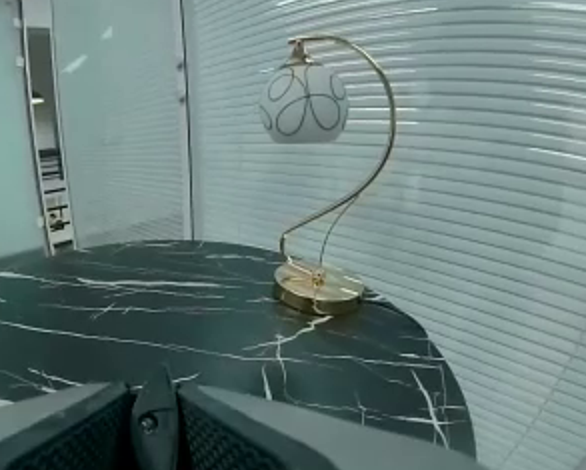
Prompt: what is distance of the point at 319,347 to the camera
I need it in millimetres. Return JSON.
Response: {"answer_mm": 406}

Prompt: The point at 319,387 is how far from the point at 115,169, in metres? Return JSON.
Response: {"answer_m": 1.112}

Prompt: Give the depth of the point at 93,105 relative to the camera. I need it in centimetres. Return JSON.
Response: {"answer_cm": 103.9}

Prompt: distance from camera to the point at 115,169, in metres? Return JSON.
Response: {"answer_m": 1.044}

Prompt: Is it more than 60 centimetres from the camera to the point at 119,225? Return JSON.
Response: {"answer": true}

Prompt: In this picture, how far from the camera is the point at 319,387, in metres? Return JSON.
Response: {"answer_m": 0.334}

